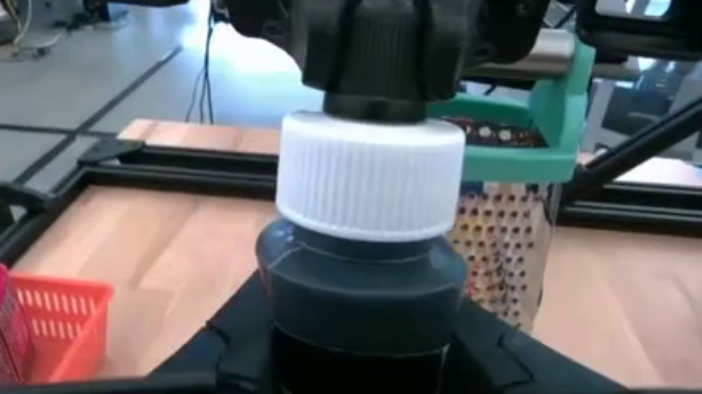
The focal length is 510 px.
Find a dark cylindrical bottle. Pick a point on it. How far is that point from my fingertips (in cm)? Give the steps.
Where the fingertips would meet: at (342, 280), depth ≈ 11.0 cm
Dark cylindrical bottle: at (361, 267), depth ≈ 7.3 cm
Forward = object depth - fingertip depth = 7.3 - 11.0 = -3.7 cm
Right of the fingertips ≈ -0.1 cm
Down from the fingertips ≈ -0.8 cm
Total distance = sqrt(forward^2 + right^2 + down^2) = sqrt((-3.7)^2 + (-0.1)^2 + (-0.8)^2) = 3.8 cm
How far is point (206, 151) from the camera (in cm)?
60.9
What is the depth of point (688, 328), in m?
0.401
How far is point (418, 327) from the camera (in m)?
0.069
